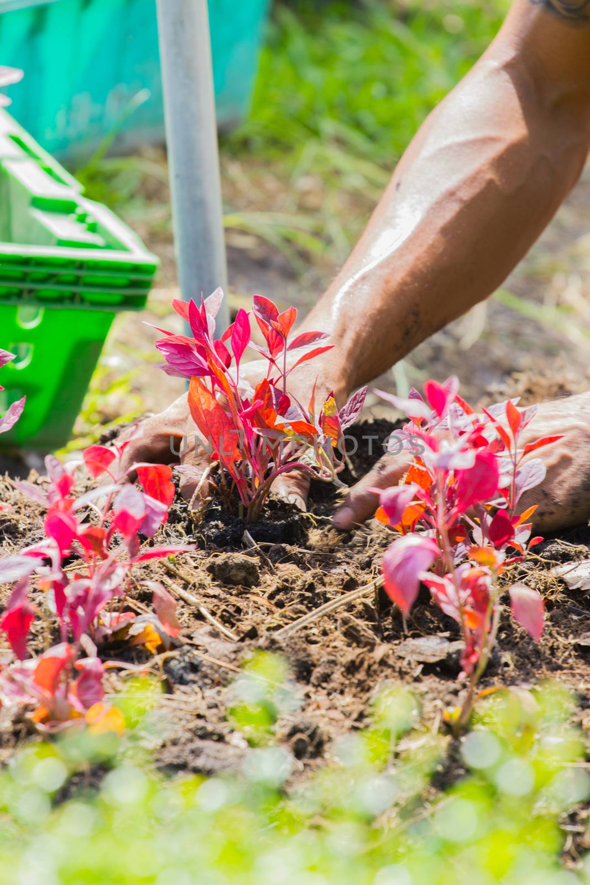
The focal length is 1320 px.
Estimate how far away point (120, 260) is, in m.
1.23
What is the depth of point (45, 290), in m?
1.24
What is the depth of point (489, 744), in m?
0.83
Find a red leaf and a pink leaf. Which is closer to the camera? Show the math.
Red leaf: pixel (213, 422), depth ≈ 97.7 cm
Pink leaf: pixel (407, 567), depth ≈ 78.0 cm
Comparison: 78.0 < 97.7
Closer: pink leaf
